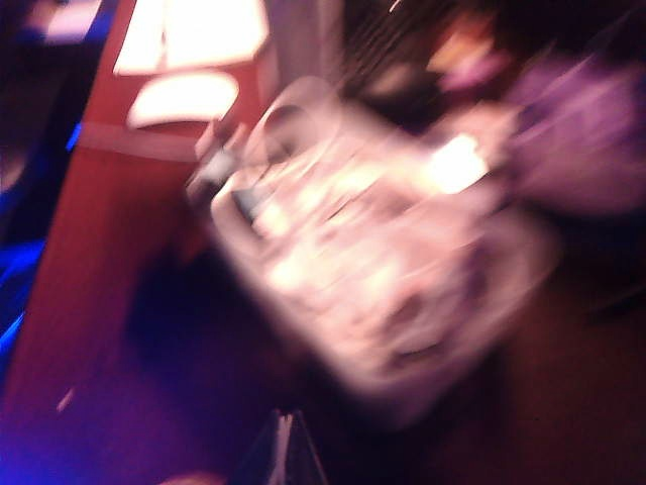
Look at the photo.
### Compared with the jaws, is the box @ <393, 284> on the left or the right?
That's right.

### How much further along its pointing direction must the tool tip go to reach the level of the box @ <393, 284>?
14.3 centimetres or so.

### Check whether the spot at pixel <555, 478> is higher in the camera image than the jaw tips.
No.

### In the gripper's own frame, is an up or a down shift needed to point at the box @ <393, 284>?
Move the gripper down.

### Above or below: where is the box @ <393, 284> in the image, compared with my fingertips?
The box @ <393, 284> appears above the fingertips in the image.

